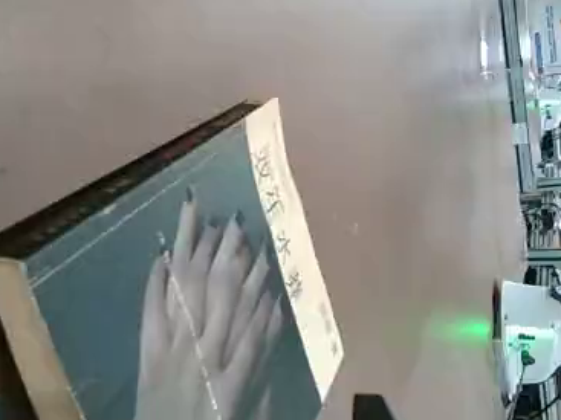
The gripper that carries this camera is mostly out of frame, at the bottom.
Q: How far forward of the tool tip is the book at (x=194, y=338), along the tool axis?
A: approx. 6.2cm
